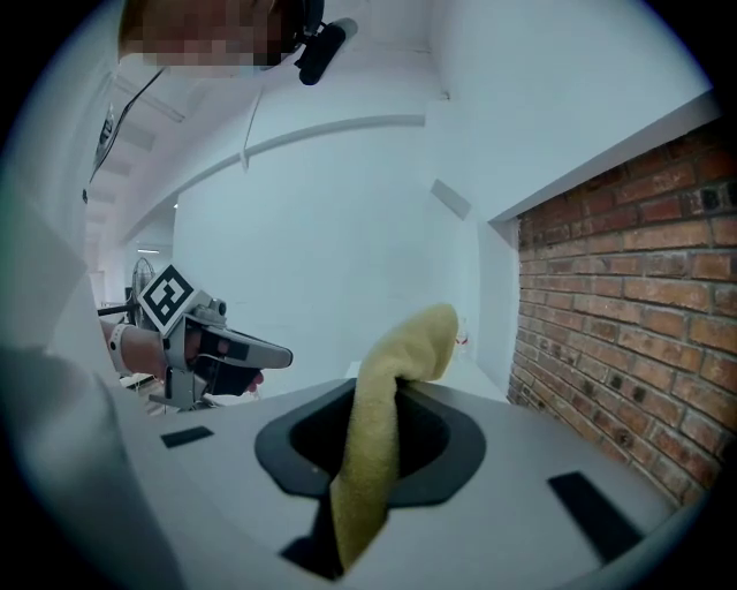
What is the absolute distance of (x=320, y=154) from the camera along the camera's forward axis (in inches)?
34.96

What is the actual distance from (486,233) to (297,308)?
1.062 m

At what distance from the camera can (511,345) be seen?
0.690 m

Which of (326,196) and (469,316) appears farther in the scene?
(326,196)

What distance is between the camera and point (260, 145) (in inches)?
34.18

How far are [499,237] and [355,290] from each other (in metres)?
0.757

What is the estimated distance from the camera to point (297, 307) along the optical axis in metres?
0.976

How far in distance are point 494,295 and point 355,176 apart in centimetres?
95.0

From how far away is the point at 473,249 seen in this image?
74.3 centimetres

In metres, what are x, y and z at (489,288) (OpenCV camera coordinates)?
(0.534, -0.021, 0.705)

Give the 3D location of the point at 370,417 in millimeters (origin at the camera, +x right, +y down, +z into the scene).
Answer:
(-1, 57, 70)

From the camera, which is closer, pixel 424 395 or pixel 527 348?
pixel 424 395

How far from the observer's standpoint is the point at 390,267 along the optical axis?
89.6 centimetres

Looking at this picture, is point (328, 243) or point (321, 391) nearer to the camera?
point (321, 391)

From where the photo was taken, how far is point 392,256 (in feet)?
2.921

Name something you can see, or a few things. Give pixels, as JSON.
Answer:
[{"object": "cloth", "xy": [386, 426]}]

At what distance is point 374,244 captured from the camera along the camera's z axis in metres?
0.896

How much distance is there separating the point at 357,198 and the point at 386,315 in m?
0.653
